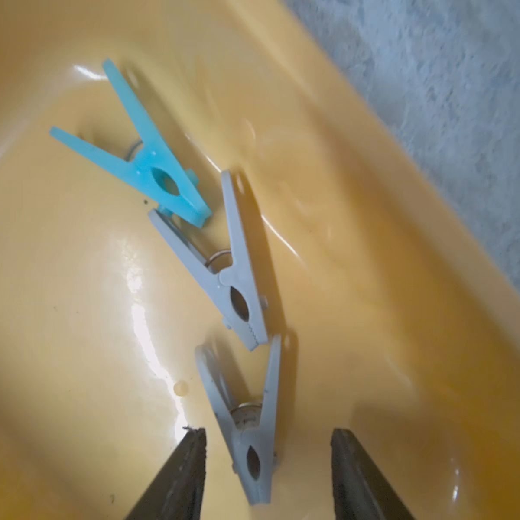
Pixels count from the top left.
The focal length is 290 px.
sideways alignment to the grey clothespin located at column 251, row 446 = left 0.7 centimetres
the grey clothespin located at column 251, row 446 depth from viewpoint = 10.8 centimetres
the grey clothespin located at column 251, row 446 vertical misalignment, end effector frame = down 1.4 centimetres
